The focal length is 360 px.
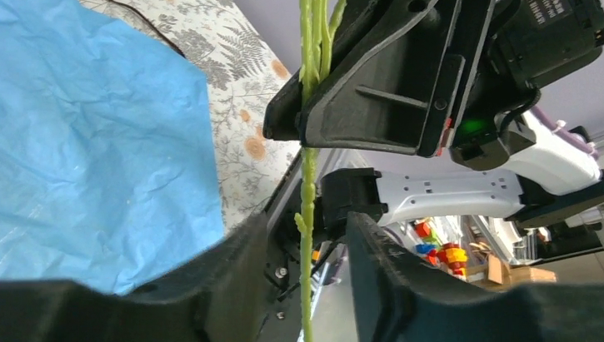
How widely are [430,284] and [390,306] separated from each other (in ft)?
0.043

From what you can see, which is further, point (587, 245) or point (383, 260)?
point (587, 245)

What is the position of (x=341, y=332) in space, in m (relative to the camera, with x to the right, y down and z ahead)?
(0.058, 0.239, 0.523)

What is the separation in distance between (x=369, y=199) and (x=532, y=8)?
27.3 centimetres

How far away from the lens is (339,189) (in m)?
0.450

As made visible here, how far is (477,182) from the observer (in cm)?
45.7

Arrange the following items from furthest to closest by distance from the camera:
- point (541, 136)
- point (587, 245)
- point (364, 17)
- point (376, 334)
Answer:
point (587, 245)
point (541, 136)
point (364, 17)
point (376, 334)

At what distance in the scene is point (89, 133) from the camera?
1.157 ft

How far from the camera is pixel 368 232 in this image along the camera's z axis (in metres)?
0.112

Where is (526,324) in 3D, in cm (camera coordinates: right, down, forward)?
(2.0, 1.3, 3.0)

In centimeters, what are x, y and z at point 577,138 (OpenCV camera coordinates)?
(31.7, -3.7, 39.7)

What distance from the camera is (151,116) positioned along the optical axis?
1.345 ft

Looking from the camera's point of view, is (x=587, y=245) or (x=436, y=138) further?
(x=587, y=245)

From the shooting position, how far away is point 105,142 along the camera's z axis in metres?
0.356

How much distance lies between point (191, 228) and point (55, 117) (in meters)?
0.162

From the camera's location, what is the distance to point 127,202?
34.6cm

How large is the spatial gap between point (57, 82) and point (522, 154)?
1.514 ft

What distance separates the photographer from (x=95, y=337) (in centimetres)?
3.6

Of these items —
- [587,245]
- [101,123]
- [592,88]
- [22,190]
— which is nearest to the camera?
[22,190]

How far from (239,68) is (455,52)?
47.6 cm

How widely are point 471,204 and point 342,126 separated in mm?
375

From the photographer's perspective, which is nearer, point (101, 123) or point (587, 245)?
point (101, 123)

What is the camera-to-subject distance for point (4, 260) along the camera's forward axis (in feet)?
0.917
